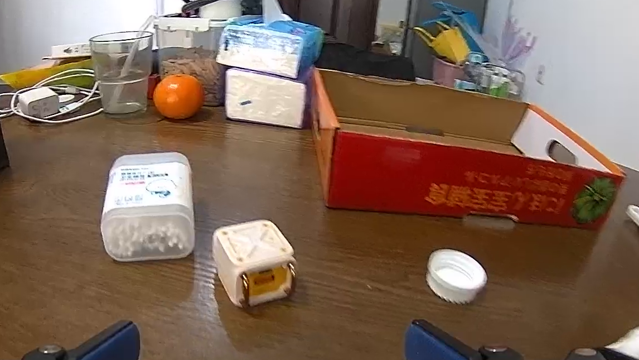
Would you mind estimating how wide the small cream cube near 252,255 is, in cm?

4.9 centimetres

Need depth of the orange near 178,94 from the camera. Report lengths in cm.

49.1 centimetres

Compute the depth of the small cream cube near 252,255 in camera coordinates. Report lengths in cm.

24.2 centimetres

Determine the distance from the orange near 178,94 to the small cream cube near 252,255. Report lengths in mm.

322 millimetres

